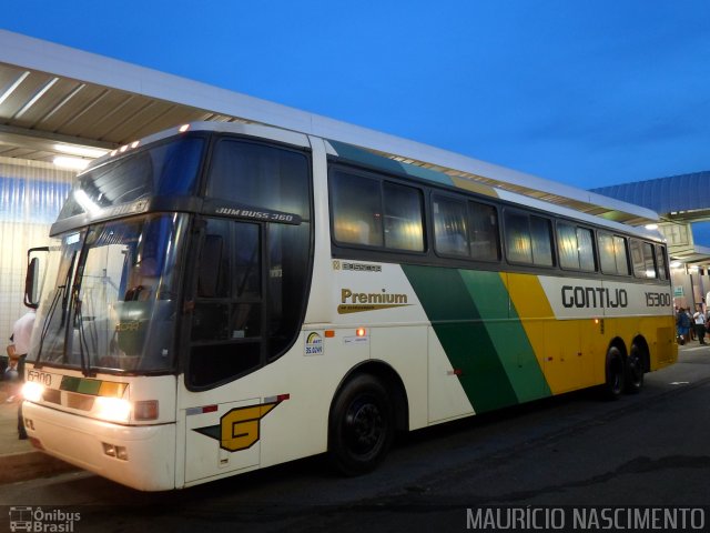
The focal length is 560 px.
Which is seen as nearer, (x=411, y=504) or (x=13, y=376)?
(x=411, y=504)

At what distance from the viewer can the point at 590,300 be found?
32.5ft

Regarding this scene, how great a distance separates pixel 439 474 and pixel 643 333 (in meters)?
7.84

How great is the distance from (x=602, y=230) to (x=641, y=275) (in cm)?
198

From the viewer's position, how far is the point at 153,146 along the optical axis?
5.06 metres

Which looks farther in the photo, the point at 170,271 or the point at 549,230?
the point at 549,230

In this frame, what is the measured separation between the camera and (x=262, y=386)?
15.9ft

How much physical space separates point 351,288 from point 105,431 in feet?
8.48

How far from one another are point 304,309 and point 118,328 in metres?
1.61

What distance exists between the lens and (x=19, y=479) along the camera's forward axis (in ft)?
19.5

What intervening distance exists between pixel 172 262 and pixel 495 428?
226 inches

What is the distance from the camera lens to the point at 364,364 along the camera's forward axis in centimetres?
587

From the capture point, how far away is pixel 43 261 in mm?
11344

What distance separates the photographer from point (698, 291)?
3456 cm

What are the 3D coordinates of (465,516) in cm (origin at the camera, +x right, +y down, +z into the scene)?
(92, 208, 468)

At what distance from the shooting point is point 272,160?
5.24 metres

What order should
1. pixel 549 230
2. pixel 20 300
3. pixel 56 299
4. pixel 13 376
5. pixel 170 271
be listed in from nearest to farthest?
pixel 170 271 < pixel 56 299 < pixel 13 376 < pixel 549 230 < pixel 20 300

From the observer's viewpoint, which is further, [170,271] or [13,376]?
[13,376]

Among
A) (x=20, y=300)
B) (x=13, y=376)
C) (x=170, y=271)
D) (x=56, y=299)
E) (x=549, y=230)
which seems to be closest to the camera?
(x=170, y=271)

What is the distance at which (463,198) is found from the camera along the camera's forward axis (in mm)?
7582

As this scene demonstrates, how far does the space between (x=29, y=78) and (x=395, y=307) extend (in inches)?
233

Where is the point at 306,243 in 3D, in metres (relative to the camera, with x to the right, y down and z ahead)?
(-0.46, -0.22, 5.37)

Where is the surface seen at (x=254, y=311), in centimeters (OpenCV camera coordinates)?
(-87, 39, 486)
